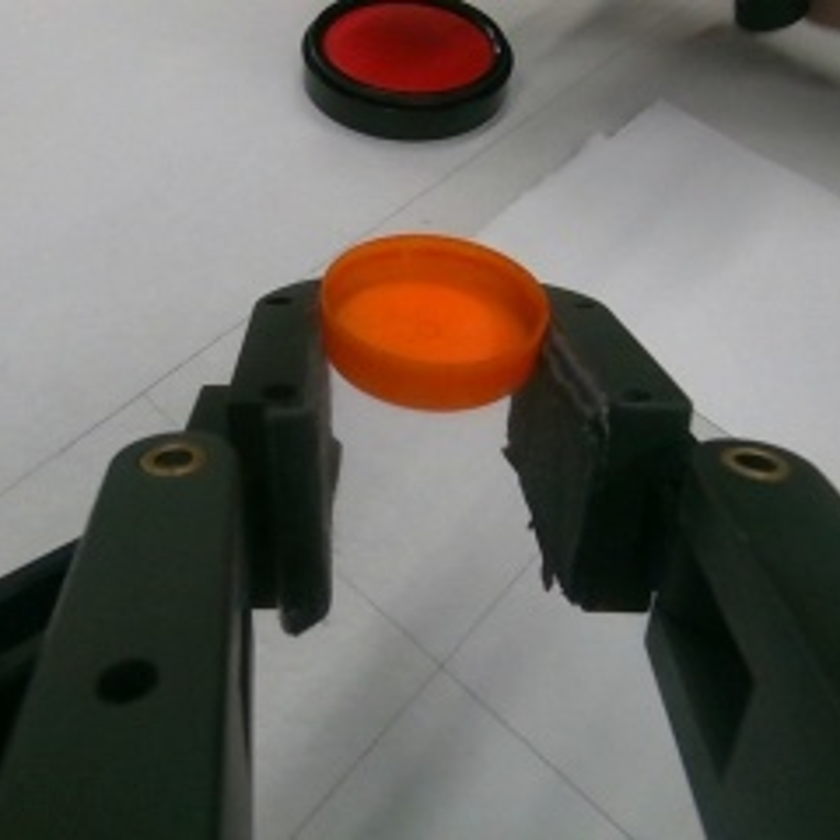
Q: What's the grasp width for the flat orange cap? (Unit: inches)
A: 1.2 inches
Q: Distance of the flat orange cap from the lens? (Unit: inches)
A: 4.4 inches
